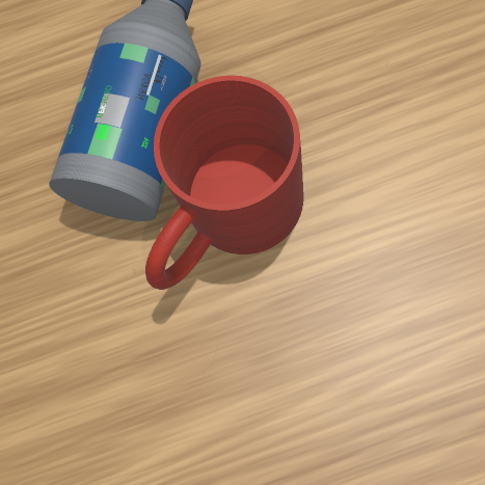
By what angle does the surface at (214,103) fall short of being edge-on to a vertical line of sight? 1°.
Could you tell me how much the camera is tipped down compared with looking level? 72°.
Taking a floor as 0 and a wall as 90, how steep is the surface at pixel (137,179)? 49°.
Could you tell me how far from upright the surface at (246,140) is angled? 4°.
